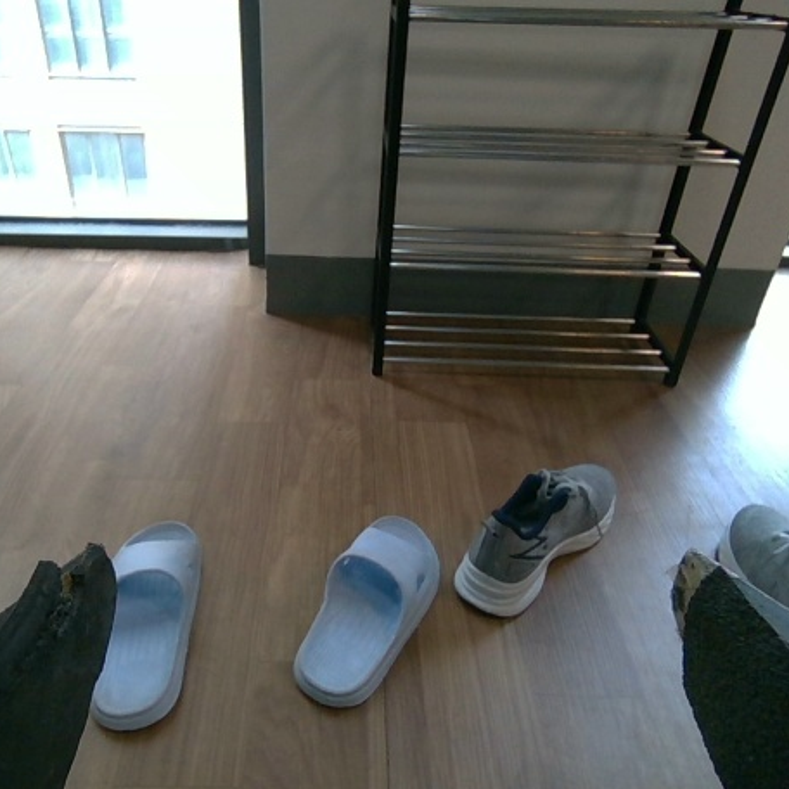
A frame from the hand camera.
the pale blue moulded open-toe slide at (x=383, y=583) est. width:
99mm
larger camera distance the rack or the pale blue moulded open-toe slide at (x=383, y=583):
the rack
